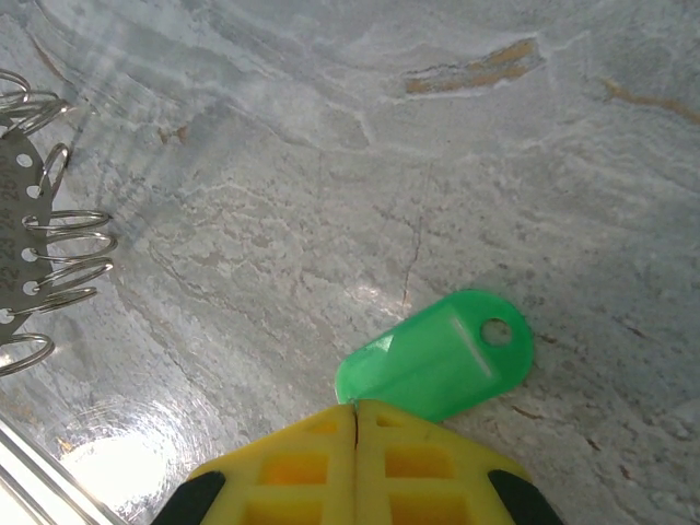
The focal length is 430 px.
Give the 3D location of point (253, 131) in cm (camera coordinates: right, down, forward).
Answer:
(-2.4, -3.2, 10.3)

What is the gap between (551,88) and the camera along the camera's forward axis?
0.071 metres

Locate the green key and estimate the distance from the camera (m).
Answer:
(438, 356), 0.088 m

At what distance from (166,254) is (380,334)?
0.238 ft

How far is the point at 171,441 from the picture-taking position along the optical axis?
0.151 metres

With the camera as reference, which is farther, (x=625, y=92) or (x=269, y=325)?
(x=269, y=325)

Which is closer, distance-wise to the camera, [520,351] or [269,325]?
[520,351]

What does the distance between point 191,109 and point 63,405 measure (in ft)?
0.508

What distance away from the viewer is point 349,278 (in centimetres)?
9.9

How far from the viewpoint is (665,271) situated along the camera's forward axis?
6.8 cm

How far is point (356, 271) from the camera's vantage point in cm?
9.7

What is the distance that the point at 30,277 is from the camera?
129mm

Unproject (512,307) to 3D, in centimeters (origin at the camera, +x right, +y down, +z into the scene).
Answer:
(3.1, 0.9, 8.1)

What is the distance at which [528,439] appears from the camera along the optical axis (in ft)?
0.282

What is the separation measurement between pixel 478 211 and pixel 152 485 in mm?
163

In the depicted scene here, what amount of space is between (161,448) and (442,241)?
0.440ft

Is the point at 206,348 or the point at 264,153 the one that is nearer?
the point at 264,153

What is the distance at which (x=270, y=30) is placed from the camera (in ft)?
0.309
